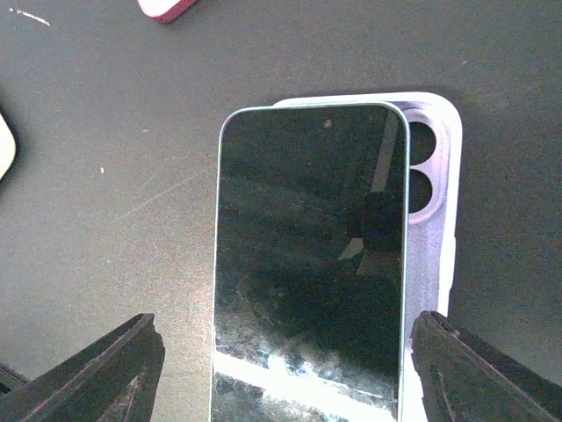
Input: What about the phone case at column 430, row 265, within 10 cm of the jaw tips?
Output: yes
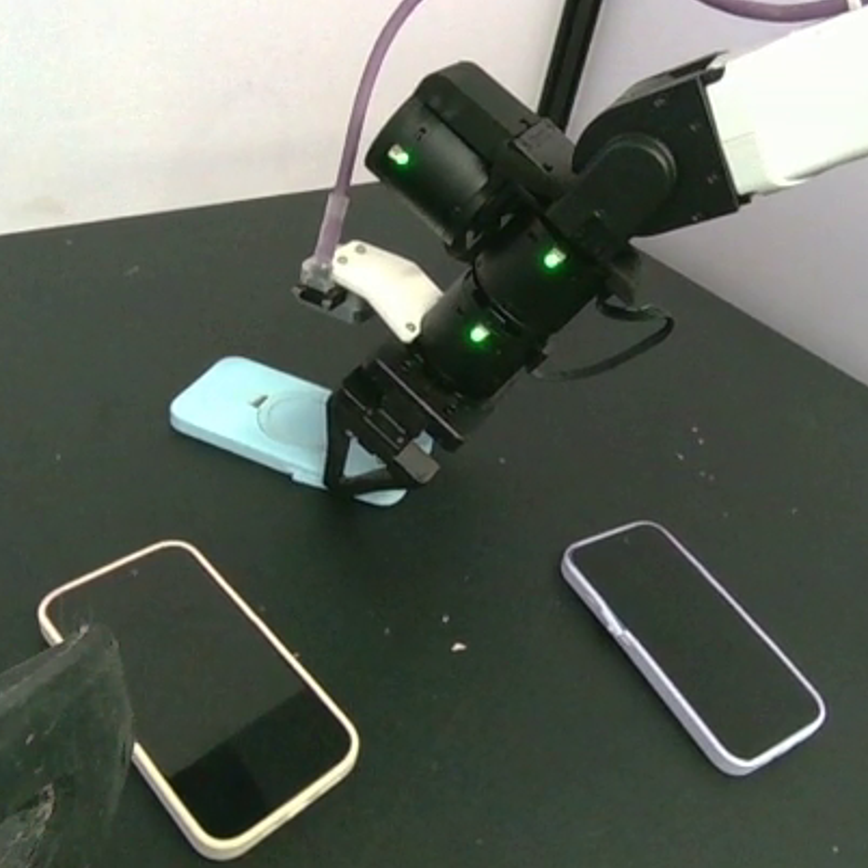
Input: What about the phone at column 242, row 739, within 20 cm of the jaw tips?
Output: no
